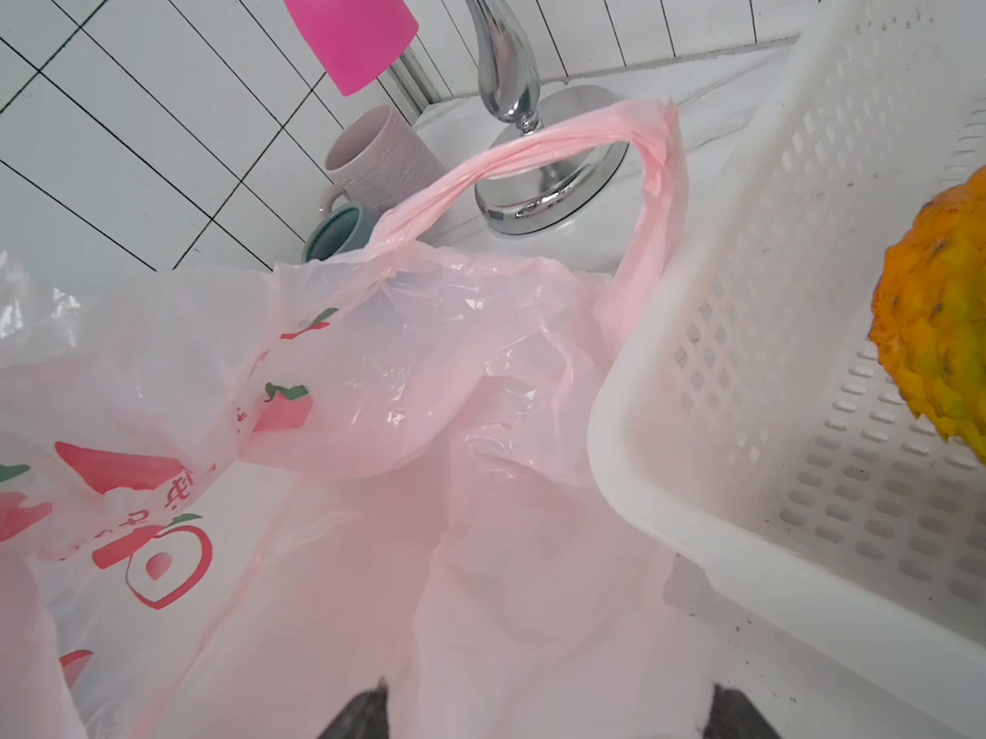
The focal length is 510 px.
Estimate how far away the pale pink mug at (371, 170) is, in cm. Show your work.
Physical span ≈ 11.7 cm
Opposite edges: (322, 212), (416, 133)
Span in pixels = √((416 - 322)² + (212 - 133)²) = 123 px
Distance = focal length · physical span / span in pixels = 510 · 11.7 / 123 = 48.5 cm
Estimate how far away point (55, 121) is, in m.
0.478
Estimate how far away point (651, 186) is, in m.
0.192
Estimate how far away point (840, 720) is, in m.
0.194
